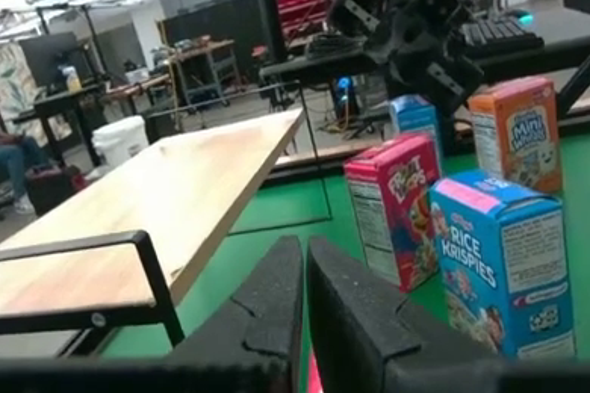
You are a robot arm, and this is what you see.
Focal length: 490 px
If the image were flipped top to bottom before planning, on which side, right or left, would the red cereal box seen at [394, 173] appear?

Right

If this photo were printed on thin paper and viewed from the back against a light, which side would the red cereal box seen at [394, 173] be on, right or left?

Left

